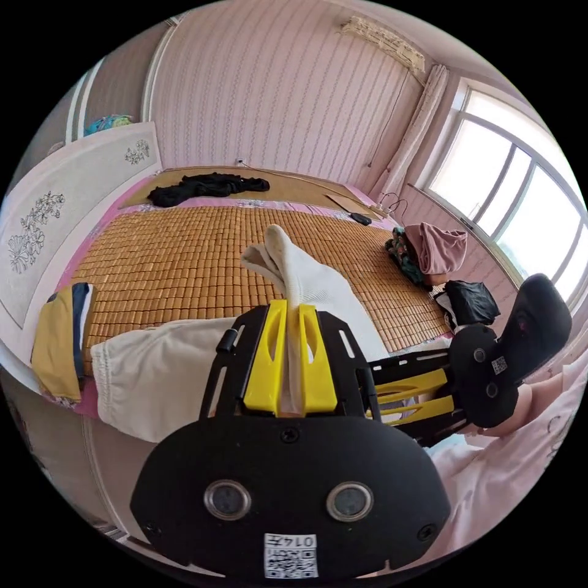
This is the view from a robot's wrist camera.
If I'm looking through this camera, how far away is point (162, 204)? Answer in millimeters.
768 millimeters.
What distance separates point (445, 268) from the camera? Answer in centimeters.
75.5 centimeters.
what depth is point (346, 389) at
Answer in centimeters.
6.5 centimeters.
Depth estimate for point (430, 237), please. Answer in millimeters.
715 millimeters.
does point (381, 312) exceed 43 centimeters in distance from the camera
Yes.
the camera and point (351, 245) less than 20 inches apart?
No.
